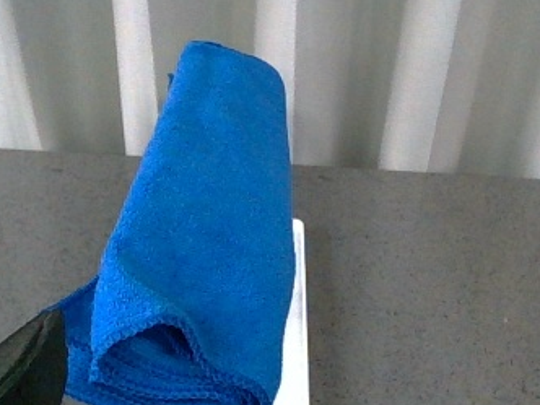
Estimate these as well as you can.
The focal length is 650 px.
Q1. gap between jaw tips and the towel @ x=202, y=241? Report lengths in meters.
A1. ~0.235 meters

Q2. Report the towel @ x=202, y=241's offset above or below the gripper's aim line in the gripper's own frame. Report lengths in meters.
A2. down: 0.115 meters

